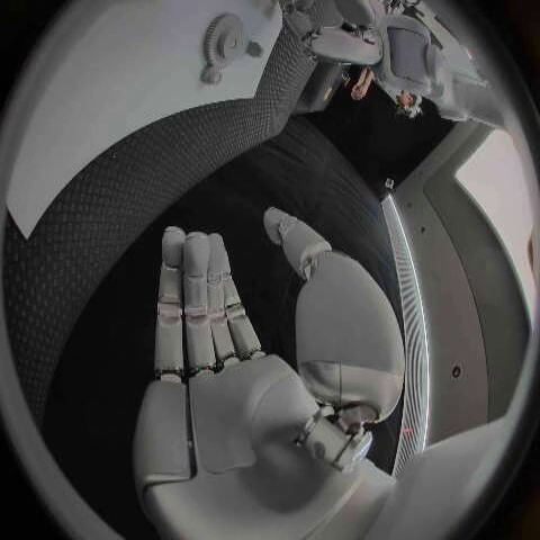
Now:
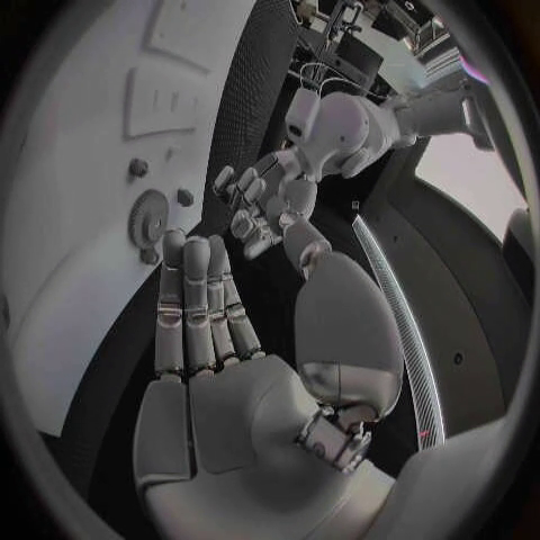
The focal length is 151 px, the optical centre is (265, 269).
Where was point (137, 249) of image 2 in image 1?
[205, 61]
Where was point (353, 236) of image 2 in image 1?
[381, 215]
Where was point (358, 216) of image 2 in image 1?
[389, 196]
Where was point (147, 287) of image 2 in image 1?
[192, 123]
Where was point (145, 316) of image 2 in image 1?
[179, 160]
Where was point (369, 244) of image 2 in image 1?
[395, 227]
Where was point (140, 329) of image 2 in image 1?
[169, 171]
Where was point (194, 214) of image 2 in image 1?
[251, 84]
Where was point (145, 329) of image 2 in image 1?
[174, 178]
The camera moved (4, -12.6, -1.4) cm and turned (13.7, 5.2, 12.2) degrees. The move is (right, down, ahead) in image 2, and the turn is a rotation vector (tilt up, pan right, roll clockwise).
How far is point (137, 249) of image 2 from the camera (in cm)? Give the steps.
Same point in image 1: (205, 61)
Lens distortion: too large to triangulate
Depth ≈ 15.1 cm
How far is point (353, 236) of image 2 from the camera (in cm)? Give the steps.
Same point in image 1: (381, 215)
Lens distortion: too large to triangulate
Depth ≈ 224.9 cm
